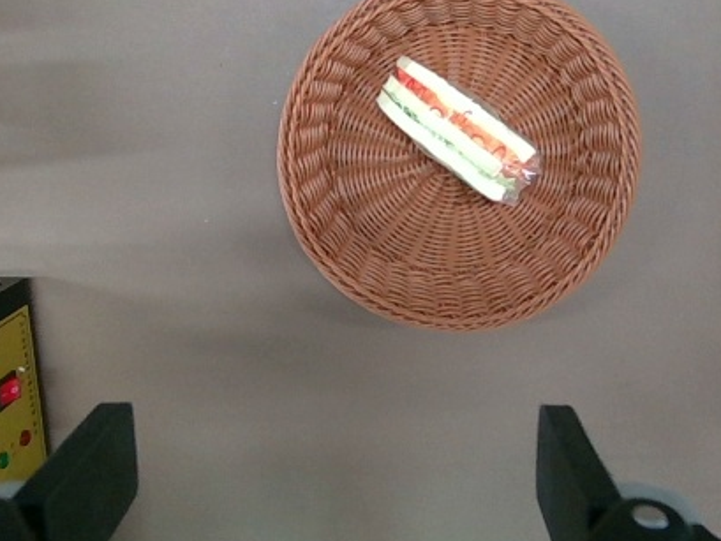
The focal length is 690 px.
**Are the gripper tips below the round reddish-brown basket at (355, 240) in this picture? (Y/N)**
Y

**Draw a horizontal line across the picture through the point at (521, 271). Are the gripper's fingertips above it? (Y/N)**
N

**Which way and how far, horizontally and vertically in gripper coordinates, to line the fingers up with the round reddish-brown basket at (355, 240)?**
left: 0.018m / down: 0.060m

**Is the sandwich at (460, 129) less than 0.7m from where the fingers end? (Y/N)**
Y

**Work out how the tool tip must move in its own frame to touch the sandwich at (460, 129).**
right: 0.065m / up: 0.043m / forward: 0.357m

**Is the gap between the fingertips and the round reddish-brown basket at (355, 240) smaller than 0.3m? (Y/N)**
N

